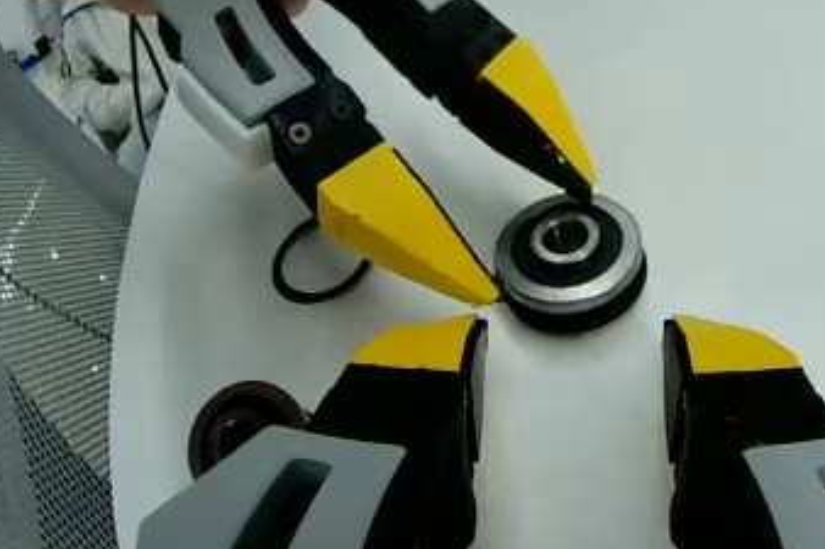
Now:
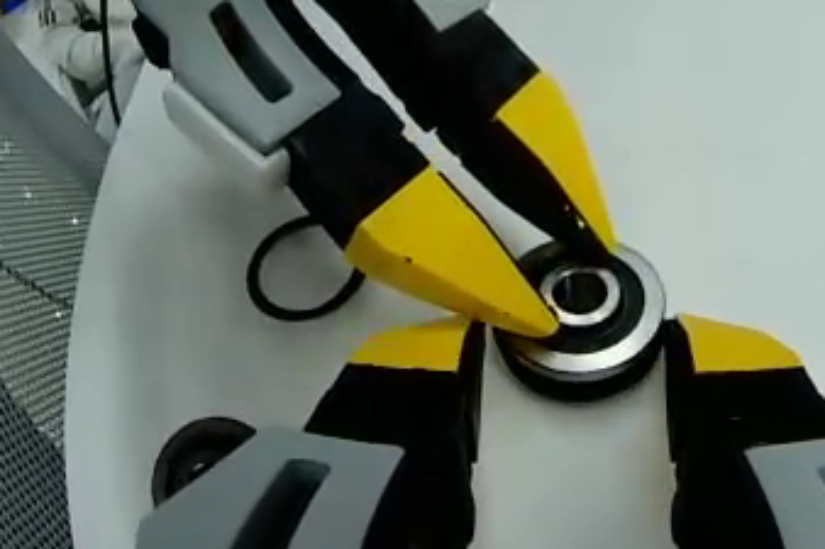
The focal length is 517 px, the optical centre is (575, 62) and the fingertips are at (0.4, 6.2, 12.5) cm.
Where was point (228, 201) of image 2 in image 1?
[252, 207]
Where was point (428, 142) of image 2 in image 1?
[426, 109]
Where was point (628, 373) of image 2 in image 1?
[609, 306]
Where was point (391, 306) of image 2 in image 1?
[394, 294]
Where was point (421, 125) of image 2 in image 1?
[423, 93]
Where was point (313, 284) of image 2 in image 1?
[327, 272]
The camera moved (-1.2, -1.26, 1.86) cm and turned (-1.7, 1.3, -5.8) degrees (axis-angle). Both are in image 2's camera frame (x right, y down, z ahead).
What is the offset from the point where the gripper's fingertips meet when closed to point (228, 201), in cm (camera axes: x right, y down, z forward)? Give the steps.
Match in image 1: (252, 207)
Lens distortion: too large to triangulate
Depth by eye ~ 16.4 cm
Right of the camera ~ -13.6 cm
Down from the camera ~ 5.4 cm
Offset = (right, down, depth) - fingertips = (-13.6, 5.4, 16.4) - (0.4, 6.2, 12.5) = (-14.0, -0.8, 3.9) cm
Would closing now pinch that exact spot? no
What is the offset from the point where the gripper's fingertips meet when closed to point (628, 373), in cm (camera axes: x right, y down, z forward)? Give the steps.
Match in image 1: (609, 306)
Lens distortion: too large to triangulate
Depth by eye ~ 10.5 cm
Right of the camera ~ 1.2 cm
Down from the camera ~ 7.3 cm
Offset = (right, down, depth) - fingertips = (1.2, 7.3, 10.5) - (0.4, 6.2, 12.5) = (0.8, 1.1, -2.0) cm
Would closing now pinch that exact spot? maybe
